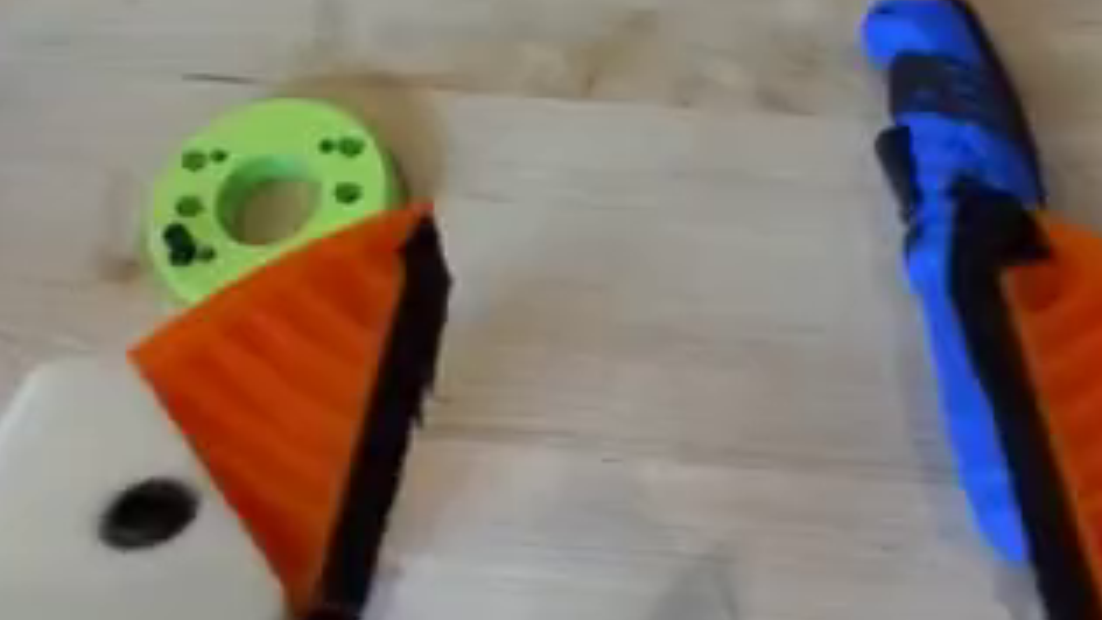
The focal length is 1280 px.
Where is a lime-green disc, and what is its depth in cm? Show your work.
Pixel: (295, 145)
Opposite edges: (147, 237), (368, 133)
Span in pixels = √((368 - 147)² + (237 - 133)²) = 244 px
Actual span ≈ 8.6 cm
Depth = focal length · actual span / span in pixels = 1280 · 8.6 / 244 = 45.1 cm
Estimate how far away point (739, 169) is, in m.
0.48
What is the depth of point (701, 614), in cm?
40.5
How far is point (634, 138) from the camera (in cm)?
49.1
